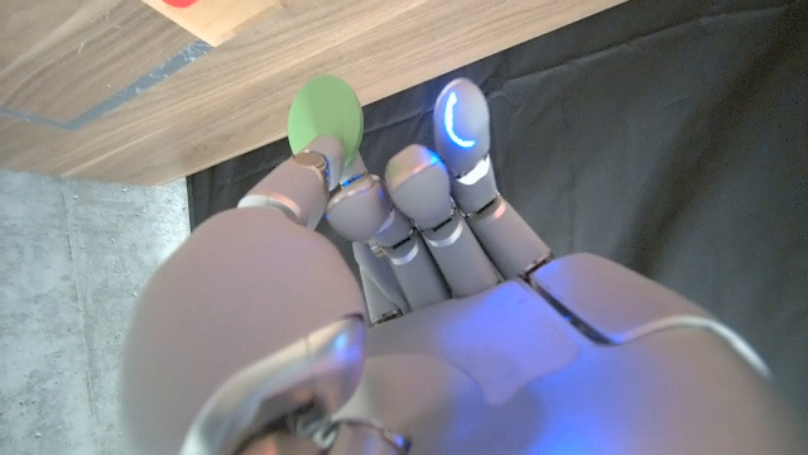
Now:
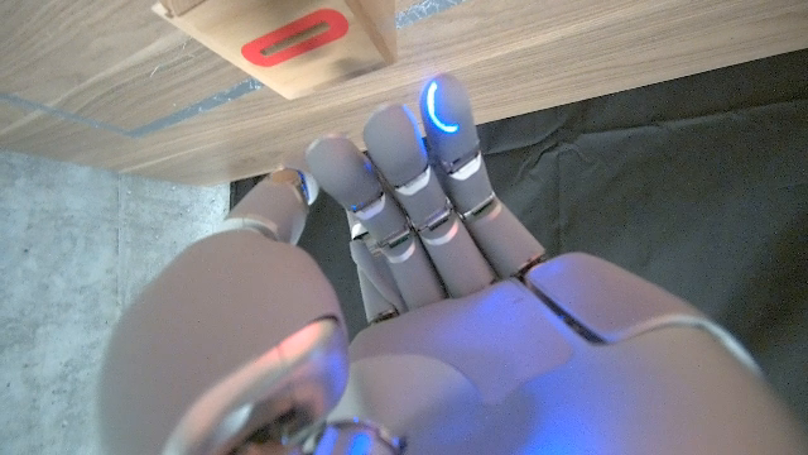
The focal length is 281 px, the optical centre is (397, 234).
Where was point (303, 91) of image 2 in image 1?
[225, 35]
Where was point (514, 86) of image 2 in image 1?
[439, 39]
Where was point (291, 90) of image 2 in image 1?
[212, 33]
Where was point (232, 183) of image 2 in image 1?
[188, 178]
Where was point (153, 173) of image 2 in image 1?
[99, 174]
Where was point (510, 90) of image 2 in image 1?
[437, 43]
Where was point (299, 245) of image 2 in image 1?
hidden
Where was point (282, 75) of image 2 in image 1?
[200, 15]
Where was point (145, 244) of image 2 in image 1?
[102, 248]
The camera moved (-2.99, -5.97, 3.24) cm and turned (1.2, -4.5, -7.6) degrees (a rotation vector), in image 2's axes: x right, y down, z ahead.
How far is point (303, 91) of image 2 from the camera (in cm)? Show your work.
Match in image 1: (225, 35)
Lens distortion: small, but non-square pixels can throw off triangulation
Depth by eye: about 19.5 cm
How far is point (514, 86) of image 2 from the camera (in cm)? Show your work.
Match in image 1: (439, 39)
Lens distortion: small, but non-square pixels can throw off triangulation
Depth by eye: about 37.8 cm
